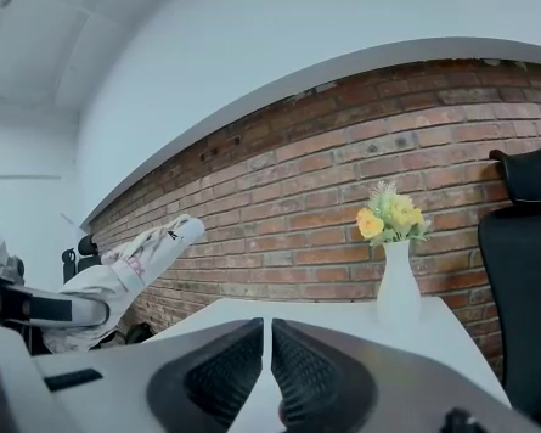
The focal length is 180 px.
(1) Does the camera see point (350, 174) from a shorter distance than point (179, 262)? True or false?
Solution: True.
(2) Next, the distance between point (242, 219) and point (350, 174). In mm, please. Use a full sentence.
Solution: The direct distance between point (242, 219) and point (350, 174) works out to 410 mm.
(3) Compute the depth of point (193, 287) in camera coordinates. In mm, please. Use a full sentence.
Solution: The z-distance from the camera to point (193, 287) is 843 mm.
